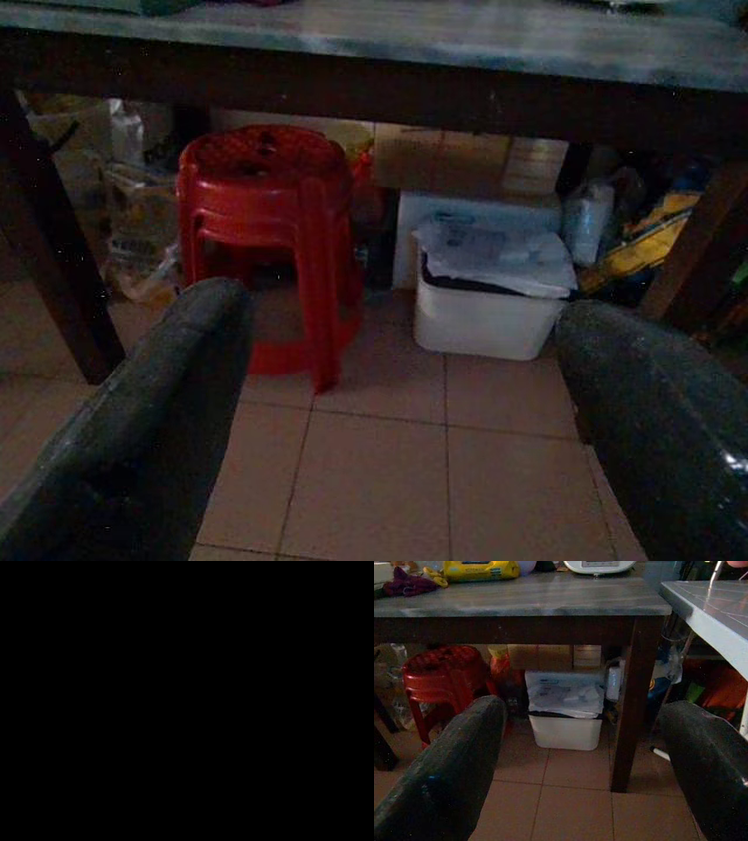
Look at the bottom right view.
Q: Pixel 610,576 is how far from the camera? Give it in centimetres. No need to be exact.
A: 82
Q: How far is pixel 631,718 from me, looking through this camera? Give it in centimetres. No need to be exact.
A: 69
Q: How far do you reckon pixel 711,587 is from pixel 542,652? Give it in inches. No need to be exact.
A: 27
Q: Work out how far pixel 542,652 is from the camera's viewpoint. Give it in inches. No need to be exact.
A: 43
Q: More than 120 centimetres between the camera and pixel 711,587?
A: nope
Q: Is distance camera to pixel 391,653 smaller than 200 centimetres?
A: yep
